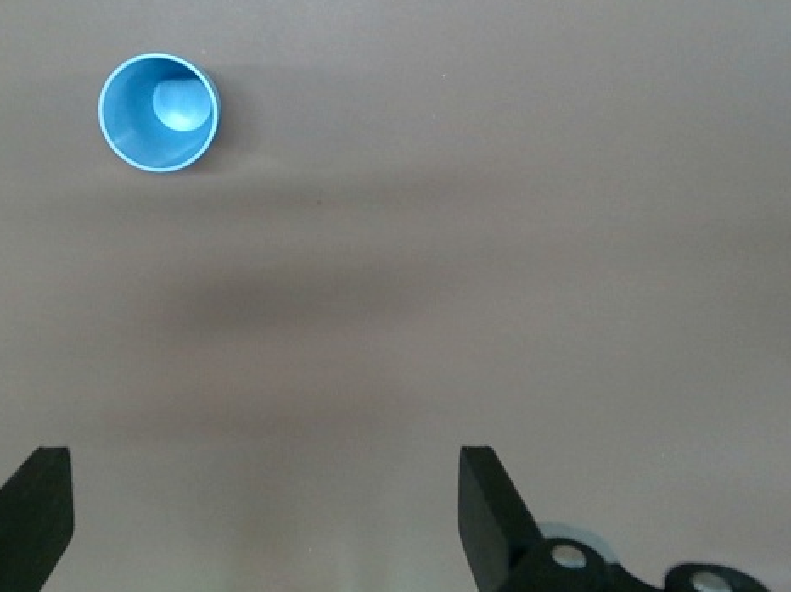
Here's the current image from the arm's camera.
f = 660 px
Straight-line range from the fingertips to the blue cup at column 158, row 102: 42.0 cm.
